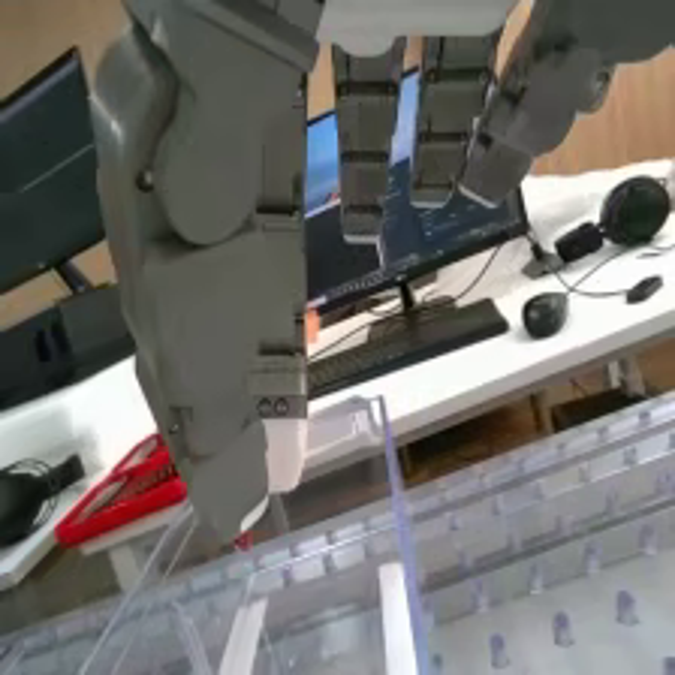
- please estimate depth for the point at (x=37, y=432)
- Depth: 0.834 metres.
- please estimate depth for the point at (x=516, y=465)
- Depth: 0.250 metres.
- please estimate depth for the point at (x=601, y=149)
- Depth: 2.356 metres.
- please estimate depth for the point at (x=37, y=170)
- Depth: 1.016 metres.
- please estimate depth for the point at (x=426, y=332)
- Depth: 0.774 metres.
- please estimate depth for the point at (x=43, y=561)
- Depth: 0.640 metres.
